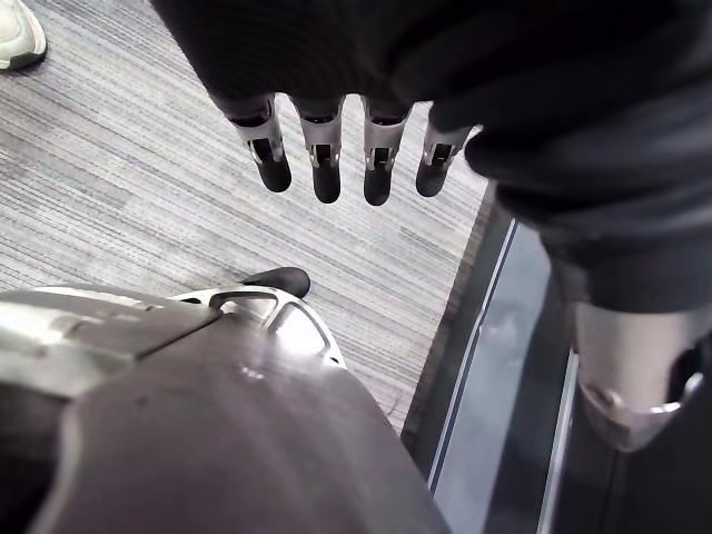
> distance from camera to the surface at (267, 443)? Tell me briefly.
The surface at (267, 443) sits about 9.9 centimetres away.
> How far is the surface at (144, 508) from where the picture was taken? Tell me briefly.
7.0 centimetres.
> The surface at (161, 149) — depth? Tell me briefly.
That's 54.9 centimetres.
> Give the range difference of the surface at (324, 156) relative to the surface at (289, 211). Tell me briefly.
Looks like -45.2 centimetres.
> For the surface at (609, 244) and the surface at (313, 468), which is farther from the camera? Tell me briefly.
The surface at (313, 468) sits farther back.
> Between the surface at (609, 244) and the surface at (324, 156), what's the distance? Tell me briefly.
Somewhere around 11.9 centimetres.
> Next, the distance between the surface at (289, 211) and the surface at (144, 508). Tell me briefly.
approx 56.6 centimetres
